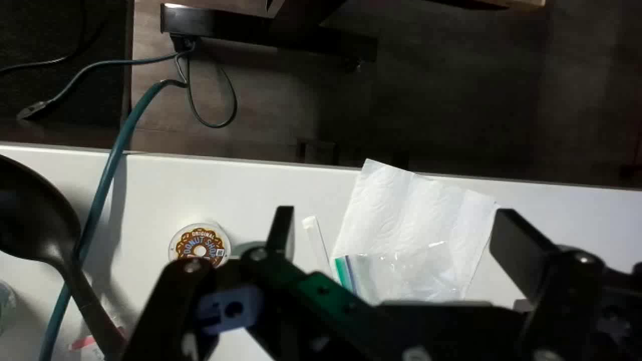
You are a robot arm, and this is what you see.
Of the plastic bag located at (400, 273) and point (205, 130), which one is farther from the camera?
I think point (205, 130).
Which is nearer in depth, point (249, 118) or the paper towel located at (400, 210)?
The paper towel located at (400, 210), by the look of it.
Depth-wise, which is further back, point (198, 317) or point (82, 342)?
Point (82, 342) is farther.
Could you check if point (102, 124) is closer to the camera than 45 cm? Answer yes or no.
No
